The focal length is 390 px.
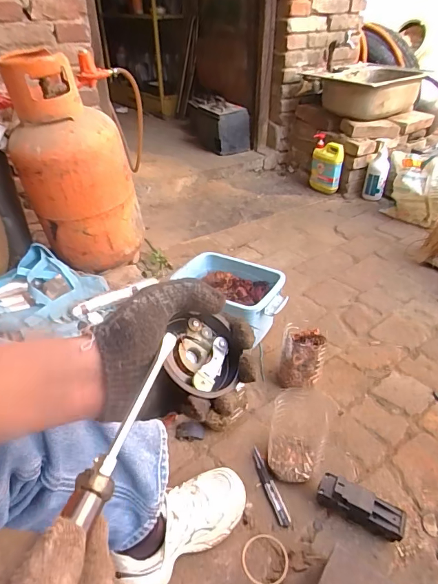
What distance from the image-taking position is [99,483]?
207 millimetres

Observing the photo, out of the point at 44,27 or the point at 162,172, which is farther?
the point at 162,172

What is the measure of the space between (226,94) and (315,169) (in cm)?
73.7

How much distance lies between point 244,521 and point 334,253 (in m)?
0.960

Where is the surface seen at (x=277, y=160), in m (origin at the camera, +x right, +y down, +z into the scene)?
(0.291, -0.648, 1.941)

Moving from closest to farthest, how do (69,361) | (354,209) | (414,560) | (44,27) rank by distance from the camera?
(69,361) → (414,560) → (44,27) → (354,209)

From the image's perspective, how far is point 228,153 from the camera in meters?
1.978

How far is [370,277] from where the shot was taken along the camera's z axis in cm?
124.3

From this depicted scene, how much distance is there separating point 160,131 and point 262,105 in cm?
68.7

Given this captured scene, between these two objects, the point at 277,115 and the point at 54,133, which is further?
the point at 277,115

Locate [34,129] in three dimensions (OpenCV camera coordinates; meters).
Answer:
(-0.477, -0.422, 1.018)

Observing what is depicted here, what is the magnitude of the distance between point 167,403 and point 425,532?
1.986 ft

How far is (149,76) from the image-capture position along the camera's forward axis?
8.513 feet

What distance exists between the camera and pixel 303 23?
1663 millimetres

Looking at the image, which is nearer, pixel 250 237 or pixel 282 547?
pixel 282 547

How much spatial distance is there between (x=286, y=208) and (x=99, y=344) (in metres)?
1.515

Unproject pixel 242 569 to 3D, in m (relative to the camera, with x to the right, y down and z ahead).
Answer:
(0.037, 0.431, 0.610)

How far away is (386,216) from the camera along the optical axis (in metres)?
1.563

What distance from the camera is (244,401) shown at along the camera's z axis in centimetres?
80.7

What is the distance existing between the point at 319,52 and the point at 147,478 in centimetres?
191.4

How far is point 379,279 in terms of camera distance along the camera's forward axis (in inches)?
48.22

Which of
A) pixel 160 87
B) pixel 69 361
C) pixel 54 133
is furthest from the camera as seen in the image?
pixel 160 87

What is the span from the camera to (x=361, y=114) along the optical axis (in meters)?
1.591
